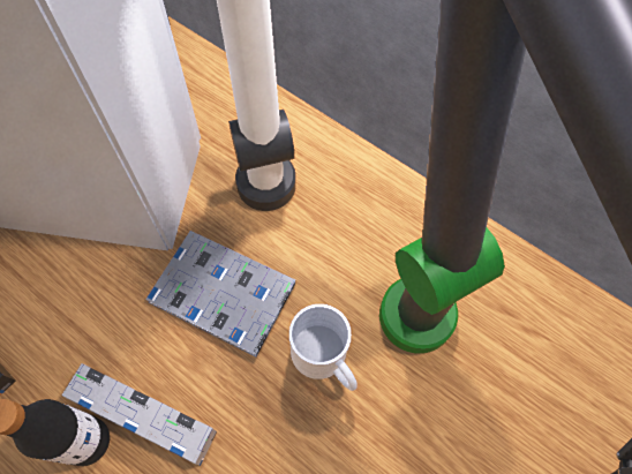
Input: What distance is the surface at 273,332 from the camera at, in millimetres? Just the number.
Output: 790
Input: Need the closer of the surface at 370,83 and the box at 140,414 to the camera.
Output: box at 140,414
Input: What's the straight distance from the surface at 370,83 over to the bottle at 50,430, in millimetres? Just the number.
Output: 949
